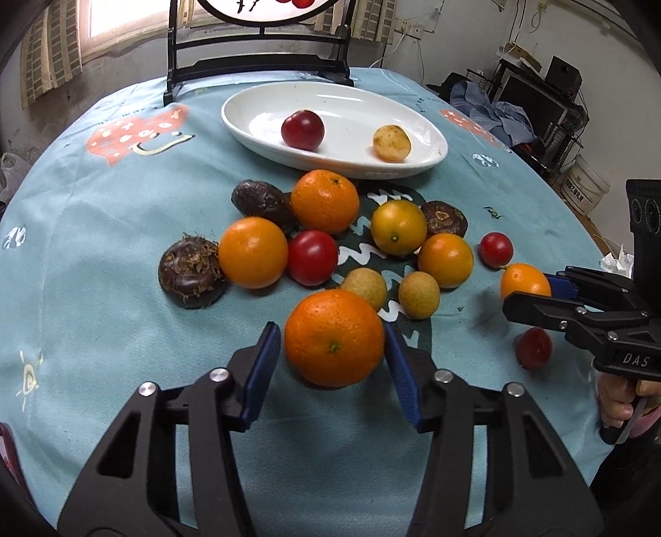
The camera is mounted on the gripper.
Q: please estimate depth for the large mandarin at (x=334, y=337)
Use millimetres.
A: 96 millimetres
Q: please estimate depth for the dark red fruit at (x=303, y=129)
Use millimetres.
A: 197 millimetres
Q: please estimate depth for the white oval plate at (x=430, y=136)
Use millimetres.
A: 271 millimetres
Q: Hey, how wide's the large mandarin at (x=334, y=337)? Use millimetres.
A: 43 millimetres
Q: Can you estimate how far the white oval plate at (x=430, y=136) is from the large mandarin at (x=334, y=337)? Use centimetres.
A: 28.2 centimetres
